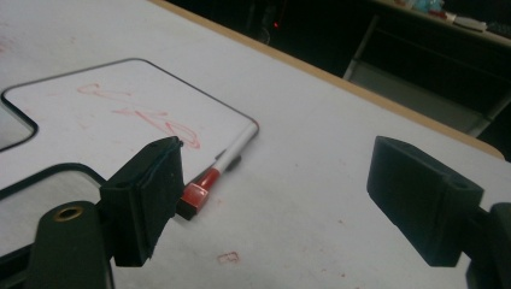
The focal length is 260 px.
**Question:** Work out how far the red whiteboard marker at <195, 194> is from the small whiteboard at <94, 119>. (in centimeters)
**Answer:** Around 12.8 centimetres.

